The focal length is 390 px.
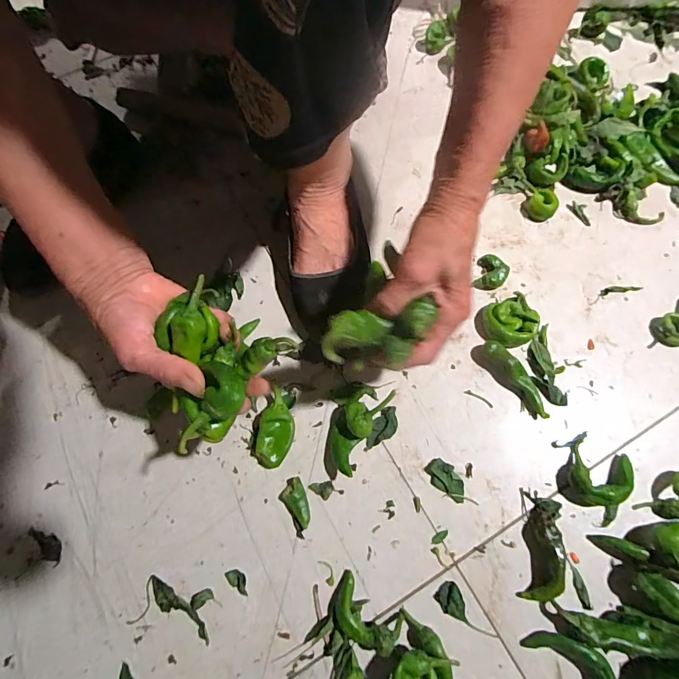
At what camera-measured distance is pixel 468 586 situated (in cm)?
34.7

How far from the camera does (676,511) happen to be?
0.348 metres

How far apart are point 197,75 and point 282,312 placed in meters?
0.351

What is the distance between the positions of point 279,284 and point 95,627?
368 mm

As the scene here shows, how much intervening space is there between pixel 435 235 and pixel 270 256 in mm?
233

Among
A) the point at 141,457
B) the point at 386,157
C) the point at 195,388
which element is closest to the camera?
the point at 195,388

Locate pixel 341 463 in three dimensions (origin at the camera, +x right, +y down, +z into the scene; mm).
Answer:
(2, 115, 365)

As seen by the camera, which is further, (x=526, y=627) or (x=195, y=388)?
(x=526, y=627)

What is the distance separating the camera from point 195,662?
1.106 feet

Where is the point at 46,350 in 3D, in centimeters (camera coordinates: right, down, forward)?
(-31.6, 1.2, 42.4)

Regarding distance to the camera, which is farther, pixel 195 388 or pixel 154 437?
pixel 154 437

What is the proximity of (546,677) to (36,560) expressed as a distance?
46.2 centimetres

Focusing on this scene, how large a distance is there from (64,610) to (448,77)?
77.4 centimetres

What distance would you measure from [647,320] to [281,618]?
476mm

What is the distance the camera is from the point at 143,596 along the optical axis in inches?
13.96

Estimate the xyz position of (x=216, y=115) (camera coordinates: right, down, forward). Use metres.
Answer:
(-0.166, -0.302, 0.529)

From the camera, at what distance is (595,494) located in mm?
344

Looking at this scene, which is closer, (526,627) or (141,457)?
(526,627)

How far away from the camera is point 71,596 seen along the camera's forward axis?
1.166 feet

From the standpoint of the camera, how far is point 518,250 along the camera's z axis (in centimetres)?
46.3

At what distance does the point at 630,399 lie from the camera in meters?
0.399

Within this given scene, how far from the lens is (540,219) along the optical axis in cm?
46.9

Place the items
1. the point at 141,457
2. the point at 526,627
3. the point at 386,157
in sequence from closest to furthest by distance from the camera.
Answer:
the point at 526,627, the point at 141,457, the point at 386,157
